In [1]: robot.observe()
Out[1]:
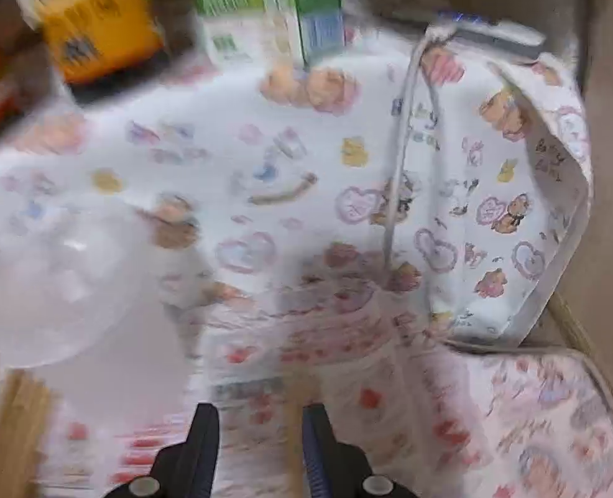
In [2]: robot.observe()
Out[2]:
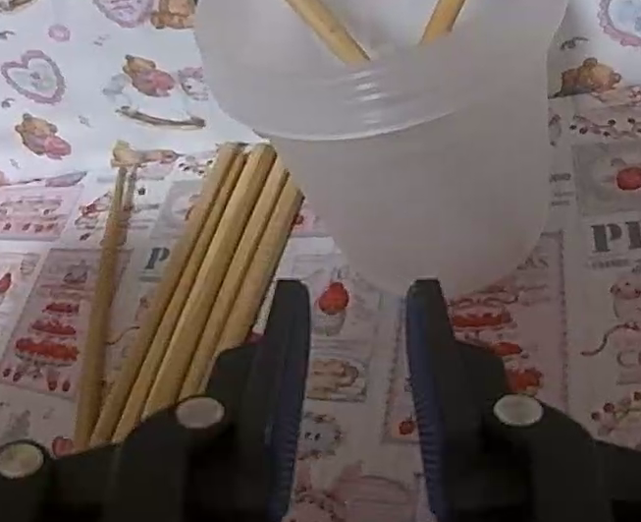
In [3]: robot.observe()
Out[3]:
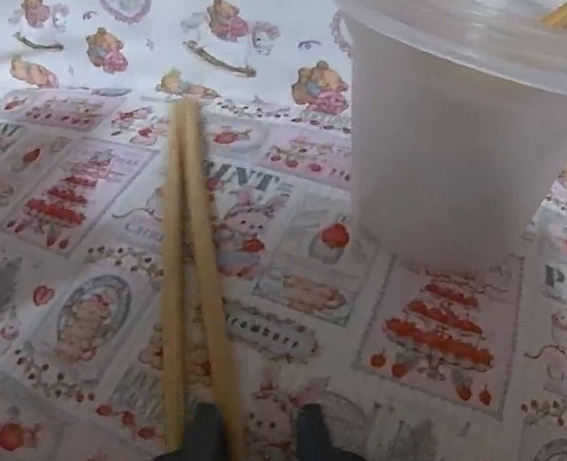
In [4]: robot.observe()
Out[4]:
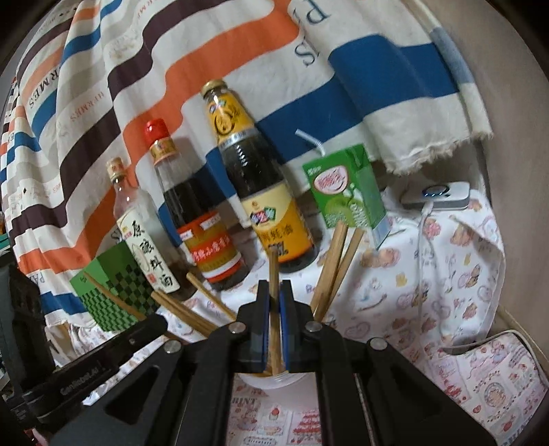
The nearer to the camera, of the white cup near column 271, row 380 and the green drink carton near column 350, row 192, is the white cup.
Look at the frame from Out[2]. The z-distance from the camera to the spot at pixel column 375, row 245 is seven inches.
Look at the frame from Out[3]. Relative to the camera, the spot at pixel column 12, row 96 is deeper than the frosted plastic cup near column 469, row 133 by six inches.
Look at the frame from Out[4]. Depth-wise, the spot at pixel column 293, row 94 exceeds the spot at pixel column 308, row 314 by five inches.
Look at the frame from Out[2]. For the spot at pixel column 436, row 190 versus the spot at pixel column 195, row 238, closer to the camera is the spot at pixel column 436, row 190.
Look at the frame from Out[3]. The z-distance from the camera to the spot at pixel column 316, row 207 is seven inches.
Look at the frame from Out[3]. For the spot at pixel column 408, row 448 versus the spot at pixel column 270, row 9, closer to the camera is the spot at pixel column 408, row 448.
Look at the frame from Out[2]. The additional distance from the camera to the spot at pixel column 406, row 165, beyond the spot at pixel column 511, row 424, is two inches.
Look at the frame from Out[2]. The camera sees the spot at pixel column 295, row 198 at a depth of nine inches.
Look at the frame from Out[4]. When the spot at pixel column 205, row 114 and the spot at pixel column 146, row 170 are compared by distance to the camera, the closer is the spot at pixel column 205, row 114.
